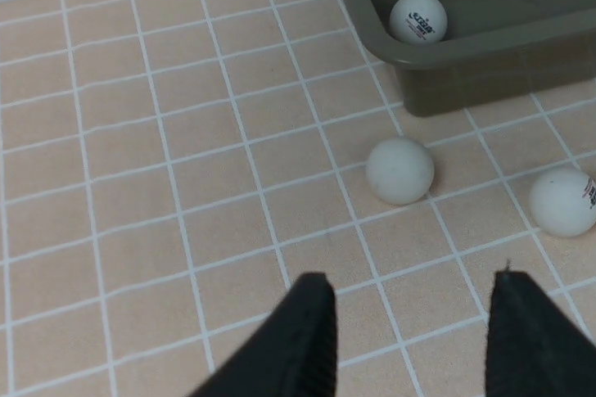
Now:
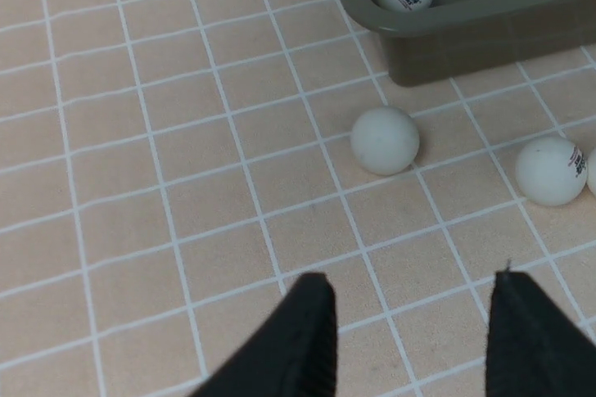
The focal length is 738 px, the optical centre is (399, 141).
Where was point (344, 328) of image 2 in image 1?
[356, 359]
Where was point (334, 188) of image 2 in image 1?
[349, 217]
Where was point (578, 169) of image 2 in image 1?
[592, 201]
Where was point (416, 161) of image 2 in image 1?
[430, 191]
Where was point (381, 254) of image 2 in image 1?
[395, 284]
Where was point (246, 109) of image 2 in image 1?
[262, 138]
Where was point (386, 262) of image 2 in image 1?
[400, 292]
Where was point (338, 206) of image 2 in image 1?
[353, 235]
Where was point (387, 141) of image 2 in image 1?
[402, 171]
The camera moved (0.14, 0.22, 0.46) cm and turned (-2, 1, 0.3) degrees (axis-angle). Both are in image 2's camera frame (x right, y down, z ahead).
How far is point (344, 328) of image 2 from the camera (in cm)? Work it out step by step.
Match in image 1: (356, 359)
Lens distortion: small
With the camera's turn undone = (356, 359) rotated by (2, -1, -0.3) degrees = (345, 332)
Shift in y = 332 - 328 = 4 px, too small to triangulate
Depth: about 38.3 cm
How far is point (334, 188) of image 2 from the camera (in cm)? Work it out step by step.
Match in image 1: (349, 217)
Lens distortion: small
With the camera's turn undone = (349, 217) rotated by (2, -1, -0.3) degrees = (337, 191)
Shift in x = 337 - 334 = 3 px, too small to triangulate
Depth: about 43.2 cm
